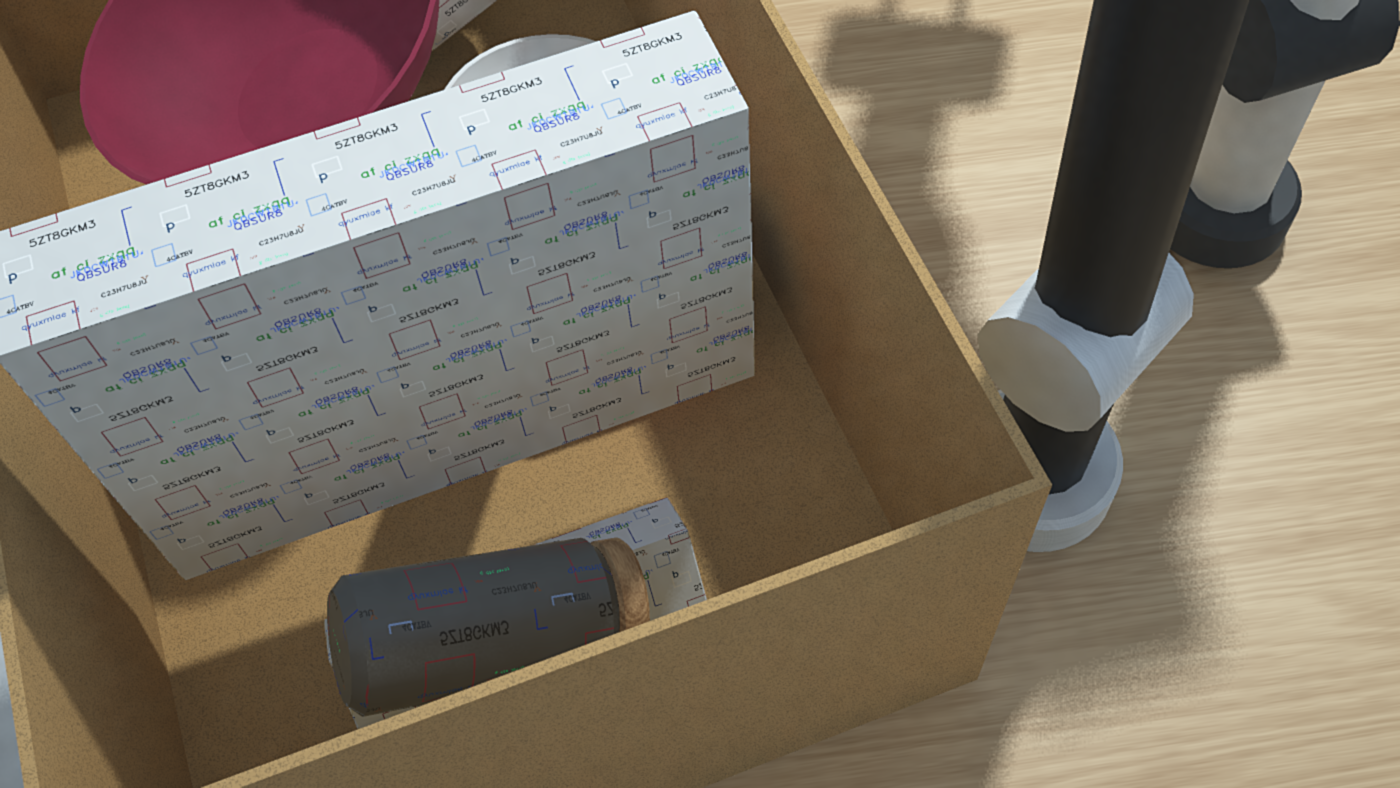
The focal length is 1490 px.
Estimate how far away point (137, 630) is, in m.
0.76
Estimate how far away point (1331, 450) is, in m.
0.84
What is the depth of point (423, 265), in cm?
57.7
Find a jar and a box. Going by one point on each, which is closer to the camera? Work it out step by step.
Jar: at (475, 618), depth ≈ 66.6 cm
Box: at (396, 296), depth ≈ 58.6 cm
Compare the depths: 58.6 < 66.6
Answer: box
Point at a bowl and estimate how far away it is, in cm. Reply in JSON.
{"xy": [242, 74], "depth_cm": 80.3}
